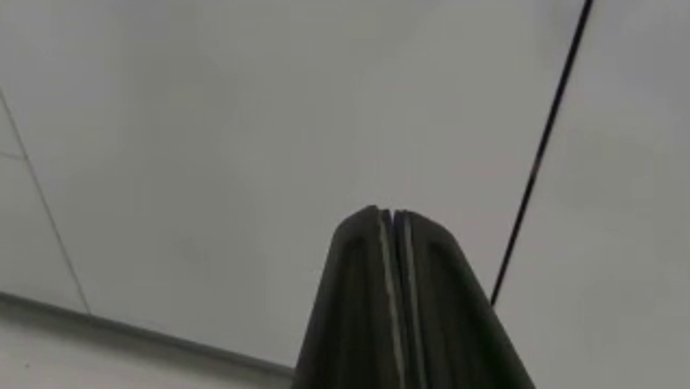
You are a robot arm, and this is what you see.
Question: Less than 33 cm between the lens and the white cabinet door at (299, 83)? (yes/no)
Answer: No.

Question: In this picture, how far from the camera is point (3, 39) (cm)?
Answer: It's roughly 49.6 cm from the lens.

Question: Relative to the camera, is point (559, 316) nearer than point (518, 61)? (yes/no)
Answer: No.

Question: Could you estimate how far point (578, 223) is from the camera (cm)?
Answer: Point (578, 223) sits about 49.4 cm away.

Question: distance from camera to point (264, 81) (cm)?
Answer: It's 46.7 cm away.

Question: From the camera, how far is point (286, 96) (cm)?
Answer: 47.2 cm.

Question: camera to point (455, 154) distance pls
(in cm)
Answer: The camera is 47.5 cm from point (455, 154).

